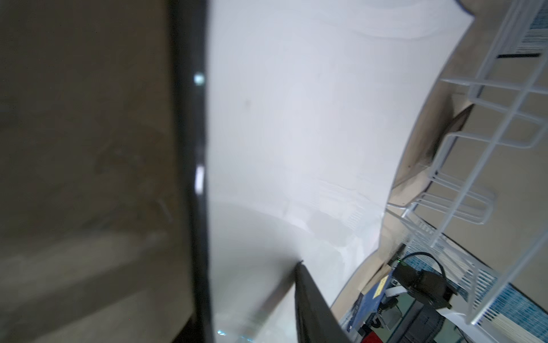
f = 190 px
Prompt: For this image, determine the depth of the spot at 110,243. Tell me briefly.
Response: About 0.063 meters.

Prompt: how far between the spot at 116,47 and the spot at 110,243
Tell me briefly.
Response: Just about 0.056 meters.

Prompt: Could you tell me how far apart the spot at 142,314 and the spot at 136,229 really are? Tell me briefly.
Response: approx 0.044 meters

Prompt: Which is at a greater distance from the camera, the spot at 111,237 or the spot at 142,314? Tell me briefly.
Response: Farther: the spot at 142,314

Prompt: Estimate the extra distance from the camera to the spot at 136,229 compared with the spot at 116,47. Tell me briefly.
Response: The spot at 136,229 is farther by 0.021 meters.

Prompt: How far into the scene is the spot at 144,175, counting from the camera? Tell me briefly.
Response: I'd estimate 0.062 meters.

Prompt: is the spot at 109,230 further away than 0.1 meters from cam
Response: no

